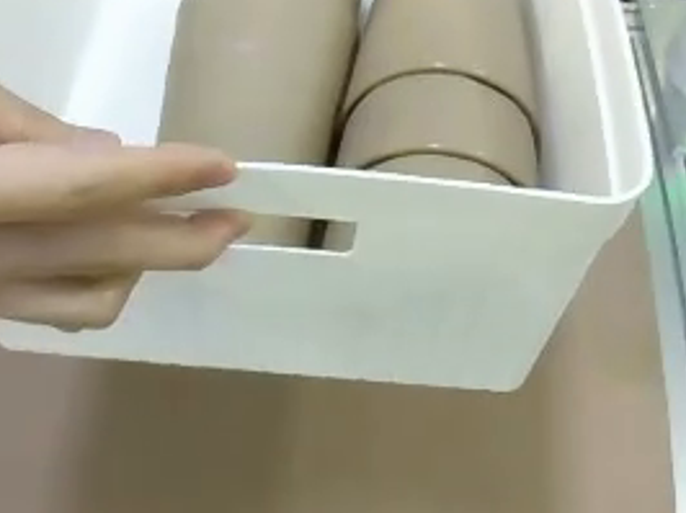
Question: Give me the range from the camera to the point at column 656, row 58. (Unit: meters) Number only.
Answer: 0.958

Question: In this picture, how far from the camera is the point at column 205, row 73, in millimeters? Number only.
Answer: 362

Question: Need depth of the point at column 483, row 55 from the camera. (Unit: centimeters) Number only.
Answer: 36.8

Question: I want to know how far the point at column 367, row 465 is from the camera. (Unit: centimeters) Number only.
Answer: 53.9

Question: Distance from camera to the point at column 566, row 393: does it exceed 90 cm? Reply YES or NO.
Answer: NO.

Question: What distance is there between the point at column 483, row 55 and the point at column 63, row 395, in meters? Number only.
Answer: 0.350

